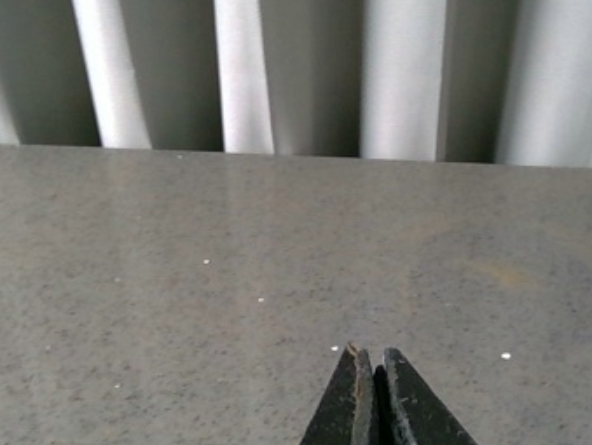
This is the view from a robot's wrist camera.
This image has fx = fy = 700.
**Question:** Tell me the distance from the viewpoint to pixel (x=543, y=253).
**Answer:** ~53.2 cm

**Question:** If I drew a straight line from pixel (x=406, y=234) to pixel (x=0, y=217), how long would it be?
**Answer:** ~33.3 cm

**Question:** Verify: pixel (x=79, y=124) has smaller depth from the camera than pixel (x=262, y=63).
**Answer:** No

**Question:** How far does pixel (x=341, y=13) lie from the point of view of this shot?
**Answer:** ~59.7 cm

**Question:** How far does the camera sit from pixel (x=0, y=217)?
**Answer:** ~57.8 cm

